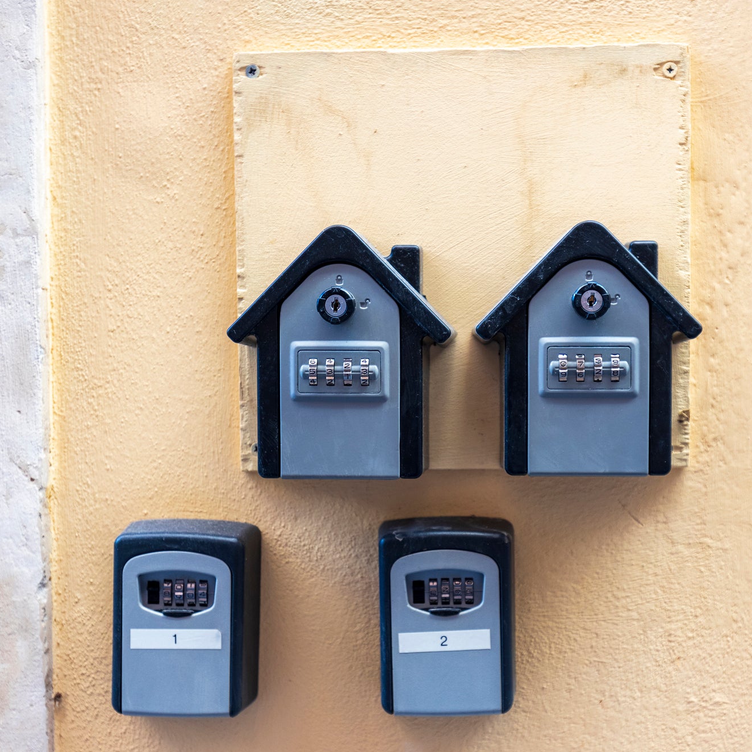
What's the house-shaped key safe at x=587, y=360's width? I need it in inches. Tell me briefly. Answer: I'd put it at 5.9 inches.
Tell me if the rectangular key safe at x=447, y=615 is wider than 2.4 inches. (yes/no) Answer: yes
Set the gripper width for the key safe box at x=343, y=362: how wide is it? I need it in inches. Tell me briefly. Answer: Just about 5.9 inches.
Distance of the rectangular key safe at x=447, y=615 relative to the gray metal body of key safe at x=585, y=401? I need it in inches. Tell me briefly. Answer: Close to 6.4 inches.
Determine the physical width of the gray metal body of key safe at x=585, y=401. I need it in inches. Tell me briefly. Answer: Around 2.8 inches across.
